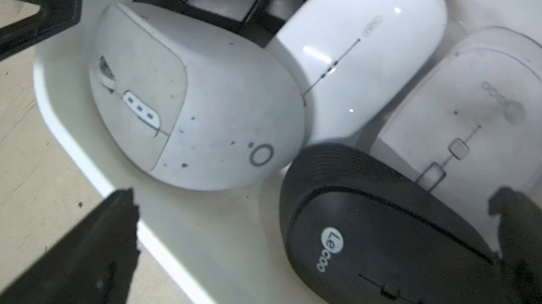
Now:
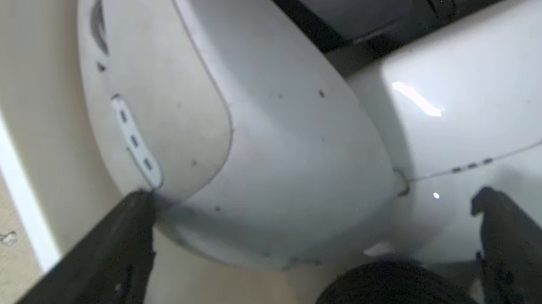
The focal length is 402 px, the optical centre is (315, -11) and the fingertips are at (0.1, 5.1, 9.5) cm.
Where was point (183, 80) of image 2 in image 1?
[153, 57]
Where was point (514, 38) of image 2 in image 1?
out of view
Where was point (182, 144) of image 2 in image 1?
[163, 90]
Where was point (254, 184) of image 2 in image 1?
[207, 92]
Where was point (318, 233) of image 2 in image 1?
[254, 114]
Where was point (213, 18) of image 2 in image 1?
[161, 25]
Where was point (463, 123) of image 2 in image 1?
[319, 47]
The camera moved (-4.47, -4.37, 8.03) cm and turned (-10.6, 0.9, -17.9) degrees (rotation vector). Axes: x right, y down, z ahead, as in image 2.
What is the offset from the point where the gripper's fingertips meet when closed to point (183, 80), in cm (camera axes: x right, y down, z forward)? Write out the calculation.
Match in image 1: (153, 57)
Lens distortion: small
Corrected for the turn = (153, 57) rotated by (10.6, -0.9, 17.9) degrees = (144, -71)
Disparity in y = -71 - 80 = -151 px
Pixels from centre = -71 - (-11) = -60 px
Depth = (focal length * move down - pixels from centre * move ahead) / disparity = (402 * (-4.37) - (-60) * 8.03) / (-151) = (-1756.74 - (-481.8)) / (-151) = -1274.94 / (-151) = 8.4 cm
Right of the camera = (x - centre x) * depth / focal length = (183 - 315) * 8.4 / 402 = -2.8 cm
Down from the camera = (y - centre y) * depth / focal length = (80 - (-11)) * 8.4 / 402 = 1.9 cm
From the fingertips = (right, down, depth) - fingertips = (-2.8, 1.9, 8.4) - (0.1, 5.1, 9.5) = (-2.9, -3.2, -1.1) cm
Is that point where the fingertips would close? no
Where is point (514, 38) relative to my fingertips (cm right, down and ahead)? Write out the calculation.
Match in image 1: out of view, so can't triangulate
Estimated depth ~ 11.2 cm
Right of the camera = (x - centre x) * depth / focal length = (514 - 315) * 11.2 / 402 = 5.5 cm
Down from the camera = (y - centre y) * depth / focal length = (38 - (-11)) * 11.2 / 402 = 1.4 cm
From the fingertips = (right, down, depth) - fingertips = (5.5, 1.4, 11.2) - (0.1, 5.1, 9.5) = (5.4, -3.7, 1.7) cm
Is that point where the fingertips would close? no
